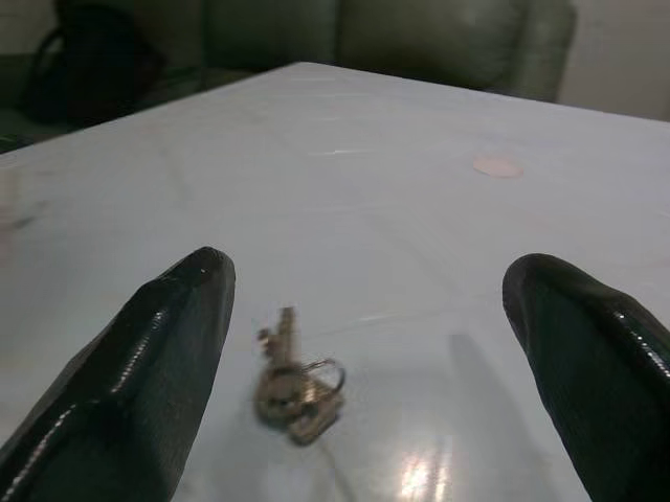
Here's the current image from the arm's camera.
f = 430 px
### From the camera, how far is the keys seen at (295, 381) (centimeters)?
The depth is 16.3 centimeters.

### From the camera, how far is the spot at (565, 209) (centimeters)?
Close to 33.4 centimeters.

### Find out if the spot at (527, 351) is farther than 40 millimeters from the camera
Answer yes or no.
Yes.

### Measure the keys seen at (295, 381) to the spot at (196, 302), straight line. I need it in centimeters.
Looks like 9.7 centimeters.

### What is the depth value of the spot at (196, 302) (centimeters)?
I'd say 7.6 centimeters.

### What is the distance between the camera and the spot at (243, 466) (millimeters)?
The camera is 140 millimeters from the spot at (243, 466).

